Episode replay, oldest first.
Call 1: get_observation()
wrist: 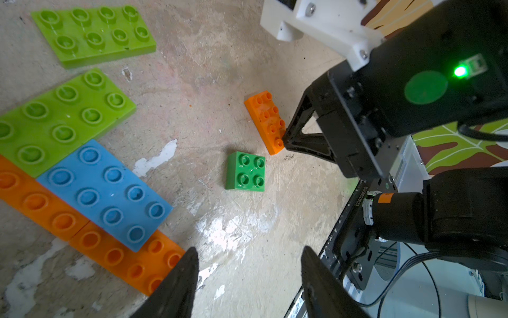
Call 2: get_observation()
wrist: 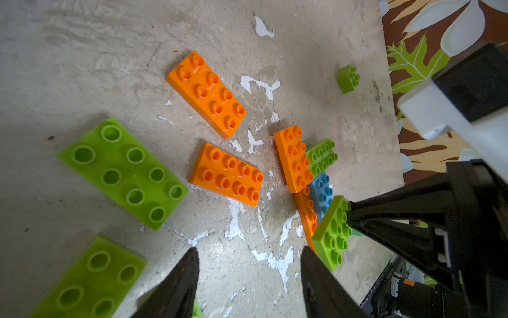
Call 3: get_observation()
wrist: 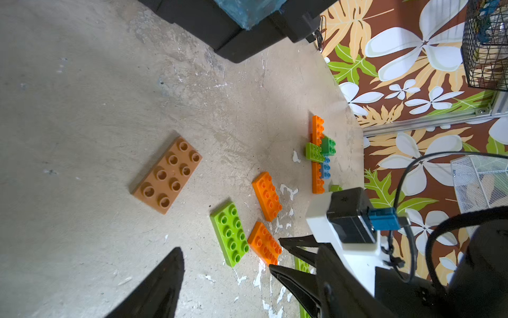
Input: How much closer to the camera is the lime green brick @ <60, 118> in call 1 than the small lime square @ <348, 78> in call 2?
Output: 19.6 cm
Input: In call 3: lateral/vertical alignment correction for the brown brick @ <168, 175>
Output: 7.6 cm to the left / 0.0 cm up
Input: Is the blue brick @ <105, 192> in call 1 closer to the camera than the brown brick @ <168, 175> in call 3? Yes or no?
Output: Yes
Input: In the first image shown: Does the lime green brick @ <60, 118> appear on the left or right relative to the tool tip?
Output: Left
